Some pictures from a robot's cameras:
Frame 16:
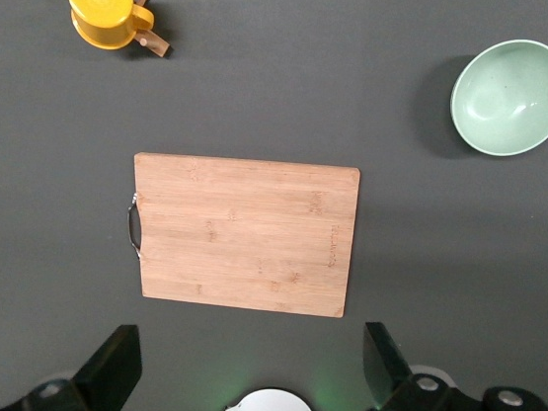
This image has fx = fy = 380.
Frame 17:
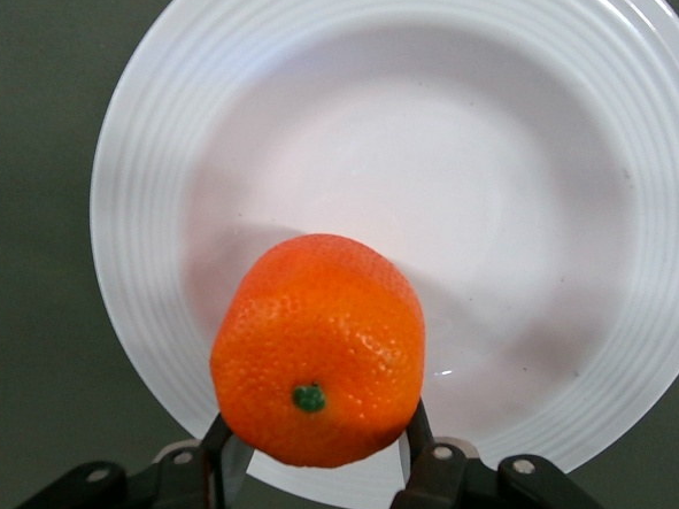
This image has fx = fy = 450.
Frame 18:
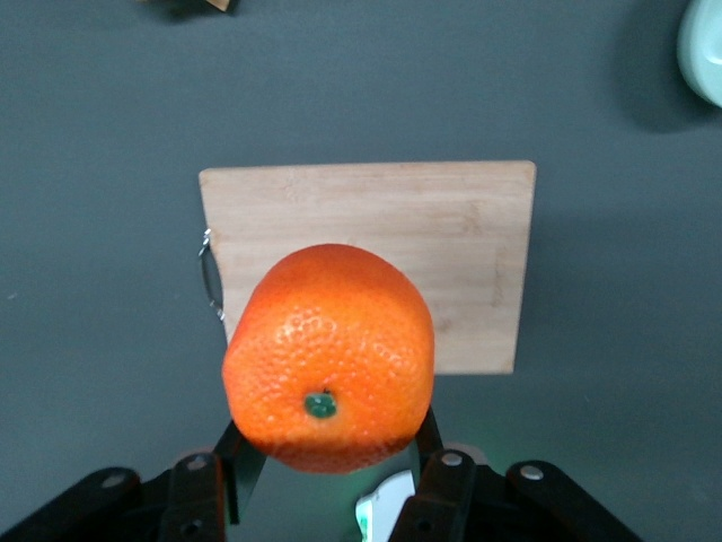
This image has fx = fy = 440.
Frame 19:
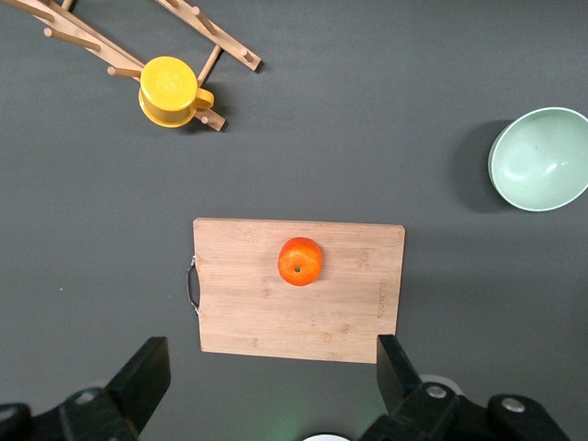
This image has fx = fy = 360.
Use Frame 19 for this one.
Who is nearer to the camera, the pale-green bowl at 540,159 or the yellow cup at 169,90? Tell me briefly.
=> The yellow cup, I think.
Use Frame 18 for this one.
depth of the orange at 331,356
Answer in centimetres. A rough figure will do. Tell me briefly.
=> Looks like 12 cm.
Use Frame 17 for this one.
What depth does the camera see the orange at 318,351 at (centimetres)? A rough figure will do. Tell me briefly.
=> About 12 cm.
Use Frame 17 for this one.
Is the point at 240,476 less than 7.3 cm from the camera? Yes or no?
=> no
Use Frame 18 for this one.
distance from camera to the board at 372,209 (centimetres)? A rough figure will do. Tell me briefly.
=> Depth: 44 cm.
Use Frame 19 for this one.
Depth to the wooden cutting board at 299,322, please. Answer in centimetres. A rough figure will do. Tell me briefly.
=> I'd say 59 cm.
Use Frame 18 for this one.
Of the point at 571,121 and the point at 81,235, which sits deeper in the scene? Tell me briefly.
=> The point at 81,235 is further.
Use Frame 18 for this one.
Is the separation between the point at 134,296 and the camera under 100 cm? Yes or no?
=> yes
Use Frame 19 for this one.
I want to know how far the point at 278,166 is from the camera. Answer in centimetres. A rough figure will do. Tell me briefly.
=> It's 55 cm away.
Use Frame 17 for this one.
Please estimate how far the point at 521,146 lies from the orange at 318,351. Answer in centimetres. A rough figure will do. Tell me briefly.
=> 11 cm
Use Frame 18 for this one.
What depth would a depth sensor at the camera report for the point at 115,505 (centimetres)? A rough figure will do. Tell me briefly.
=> About 10 cm from the camera.
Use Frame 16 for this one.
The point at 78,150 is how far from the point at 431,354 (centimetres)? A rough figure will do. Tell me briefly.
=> It's about 65 cm.
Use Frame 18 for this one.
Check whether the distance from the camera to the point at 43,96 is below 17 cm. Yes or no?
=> no
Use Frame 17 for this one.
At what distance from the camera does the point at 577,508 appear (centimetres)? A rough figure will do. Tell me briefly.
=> It's 9 cm away.
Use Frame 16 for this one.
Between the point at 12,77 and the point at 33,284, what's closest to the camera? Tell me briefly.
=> The point at 12,77.
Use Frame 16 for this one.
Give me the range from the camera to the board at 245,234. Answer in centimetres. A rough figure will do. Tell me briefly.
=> 58 cm, roughly.
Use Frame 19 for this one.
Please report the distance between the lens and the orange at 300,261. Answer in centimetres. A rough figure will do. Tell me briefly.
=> I'd say 51 cm.
